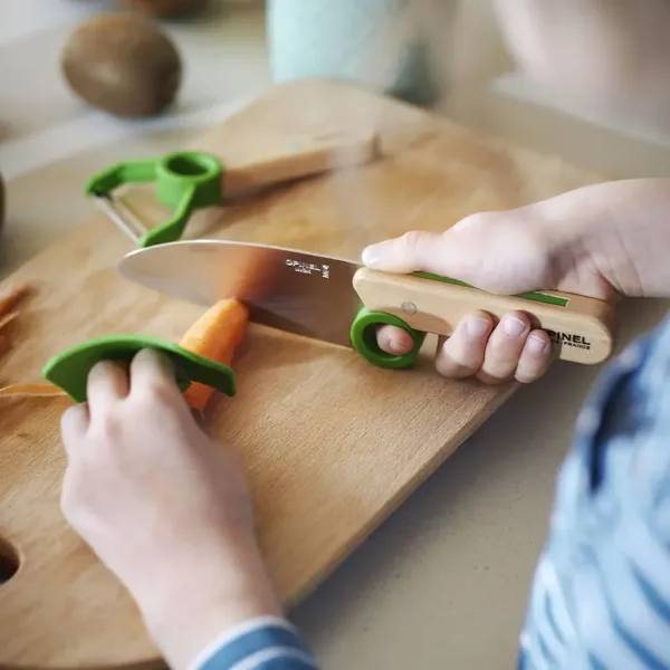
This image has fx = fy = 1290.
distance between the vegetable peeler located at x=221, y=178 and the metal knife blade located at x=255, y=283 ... 3.8 inches
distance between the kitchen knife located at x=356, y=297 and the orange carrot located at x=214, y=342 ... 2.4 inches
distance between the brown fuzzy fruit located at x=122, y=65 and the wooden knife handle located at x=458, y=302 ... 10.7 inches
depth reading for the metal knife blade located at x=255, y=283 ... 20.8 inches
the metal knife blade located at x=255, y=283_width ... 1.2 inches
